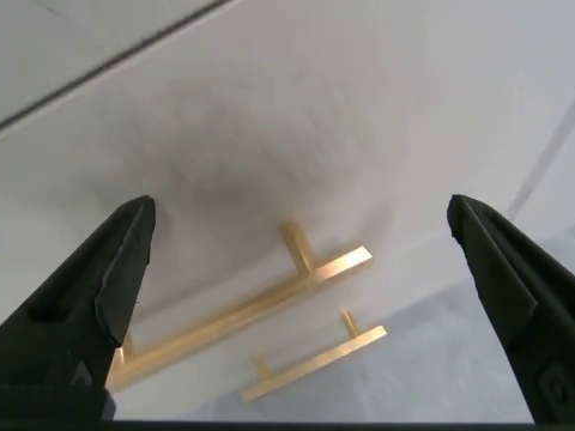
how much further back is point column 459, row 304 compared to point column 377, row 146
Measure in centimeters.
39.7 centimeters
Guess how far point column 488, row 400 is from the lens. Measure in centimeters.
50.2 centimeters
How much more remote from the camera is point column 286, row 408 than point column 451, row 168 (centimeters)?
37.6 centimeters
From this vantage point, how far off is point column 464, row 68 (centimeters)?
13.7 centimeters
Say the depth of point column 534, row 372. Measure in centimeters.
8.7 centimeters
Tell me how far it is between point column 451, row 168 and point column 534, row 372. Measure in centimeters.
12.2 centimeters
